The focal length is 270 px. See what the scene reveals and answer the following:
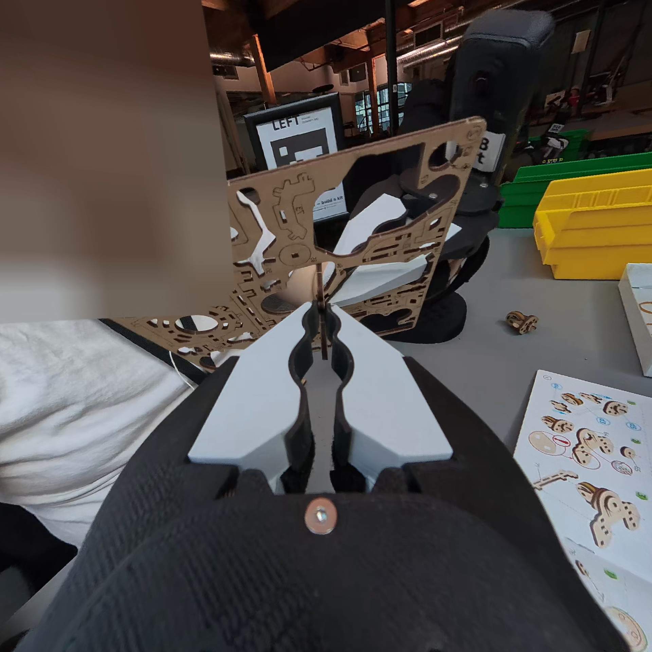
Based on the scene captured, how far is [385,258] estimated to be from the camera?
0.147 meters

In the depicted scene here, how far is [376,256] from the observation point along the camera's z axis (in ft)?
0.472

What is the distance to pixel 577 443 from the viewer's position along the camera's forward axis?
20.5 cm

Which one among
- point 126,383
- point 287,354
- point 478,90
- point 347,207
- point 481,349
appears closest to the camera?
point 287,354

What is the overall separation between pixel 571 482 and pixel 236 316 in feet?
0.803

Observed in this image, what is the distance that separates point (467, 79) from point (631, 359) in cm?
29.8

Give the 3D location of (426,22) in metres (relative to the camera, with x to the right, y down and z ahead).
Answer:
(1.813, -5.481, 4.941)

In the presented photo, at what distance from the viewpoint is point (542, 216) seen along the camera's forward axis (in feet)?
1.640

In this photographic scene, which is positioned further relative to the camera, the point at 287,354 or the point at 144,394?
the point at 144,394

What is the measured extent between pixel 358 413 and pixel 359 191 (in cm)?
127.1

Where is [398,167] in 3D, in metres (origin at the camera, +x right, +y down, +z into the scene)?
(0.218, -0.479, 0.828)

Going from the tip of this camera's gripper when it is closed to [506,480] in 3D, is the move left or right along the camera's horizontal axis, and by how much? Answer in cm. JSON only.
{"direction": "right", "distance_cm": 4.1}

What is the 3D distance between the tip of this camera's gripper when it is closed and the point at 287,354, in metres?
0.063

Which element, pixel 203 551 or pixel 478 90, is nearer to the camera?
pixel 203 551

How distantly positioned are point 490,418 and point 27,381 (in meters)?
0.405

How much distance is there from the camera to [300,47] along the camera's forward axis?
4536mm

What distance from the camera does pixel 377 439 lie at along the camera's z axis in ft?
0.221

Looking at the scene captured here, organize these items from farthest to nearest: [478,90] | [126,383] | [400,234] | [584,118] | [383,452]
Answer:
1. [584,118]
2. [126,383]
3. [478,90]
4. [400,234]
5. [383,452]

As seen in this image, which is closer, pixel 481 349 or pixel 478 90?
pixel 478 90

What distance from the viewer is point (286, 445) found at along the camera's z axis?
0.226 ft

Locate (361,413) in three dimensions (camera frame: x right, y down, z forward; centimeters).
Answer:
(1.0, 2.4, 7.4)

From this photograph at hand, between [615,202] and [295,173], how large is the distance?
642 mm

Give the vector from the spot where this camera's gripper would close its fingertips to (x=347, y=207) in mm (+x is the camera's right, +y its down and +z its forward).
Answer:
(67, -352, 688)

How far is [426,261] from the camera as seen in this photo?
15.9cm

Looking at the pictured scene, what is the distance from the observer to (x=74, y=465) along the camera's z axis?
265 mm

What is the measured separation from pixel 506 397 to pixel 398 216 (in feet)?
0.661

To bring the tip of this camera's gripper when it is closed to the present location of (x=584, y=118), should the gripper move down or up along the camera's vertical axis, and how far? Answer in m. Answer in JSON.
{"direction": "up", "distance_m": 1.368}
